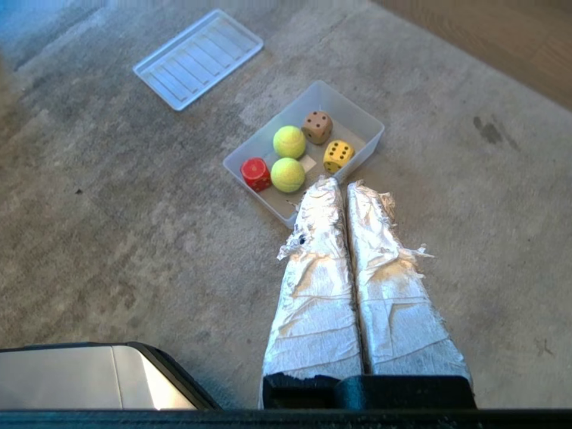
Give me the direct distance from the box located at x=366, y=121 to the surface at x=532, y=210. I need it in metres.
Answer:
0.365 m.
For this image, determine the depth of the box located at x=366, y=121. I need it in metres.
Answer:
0.757 m.
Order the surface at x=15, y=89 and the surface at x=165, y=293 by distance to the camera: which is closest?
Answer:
The surface at x=165, y=293.
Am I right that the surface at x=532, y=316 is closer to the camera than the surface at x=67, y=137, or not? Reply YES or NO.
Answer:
YES.
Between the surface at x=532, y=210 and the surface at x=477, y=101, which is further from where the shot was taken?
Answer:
The surface at x=477, y=101.
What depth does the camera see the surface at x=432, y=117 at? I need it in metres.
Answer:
0.806 m.
